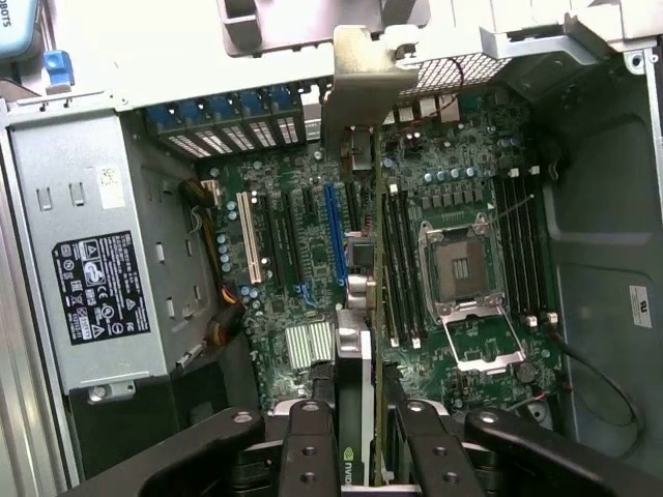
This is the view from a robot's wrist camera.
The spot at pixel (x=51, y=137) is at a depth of 9.6 in.
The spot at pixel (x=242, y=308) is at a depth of 13.7 in.
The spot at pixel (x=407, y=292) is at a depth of 15.7 in.
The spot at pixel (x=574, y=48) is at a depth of 10.2 in.
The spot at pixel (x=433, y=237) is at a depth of 15.5 in.
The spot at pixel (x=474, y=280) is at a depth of 15.7 in.
